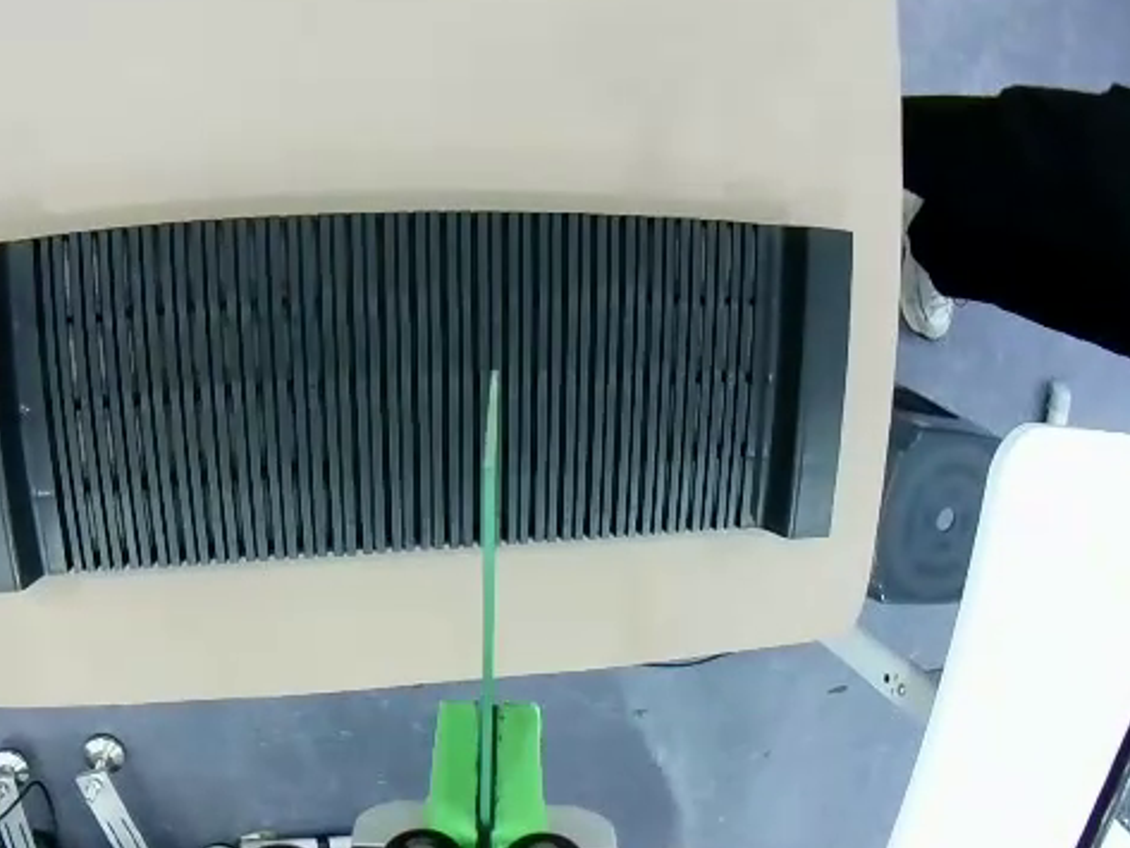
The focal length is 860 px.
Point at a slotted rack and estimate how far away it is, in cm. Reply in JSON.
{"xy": [235, 392], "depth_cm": 41.8}
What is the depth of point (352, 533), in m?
0.452
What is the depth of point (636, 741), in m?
1.632
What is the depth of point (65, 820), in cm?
146.7
